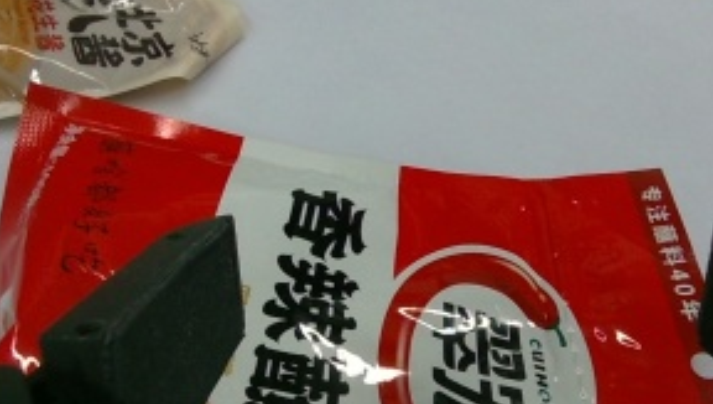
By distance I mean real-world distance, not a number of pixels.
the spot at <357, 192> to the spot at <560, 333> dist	82 mm
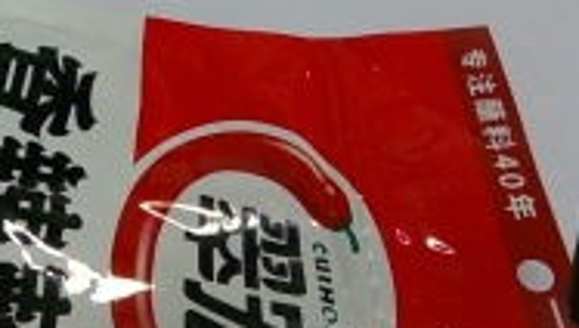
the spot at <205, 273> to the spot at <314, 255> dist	26 mm
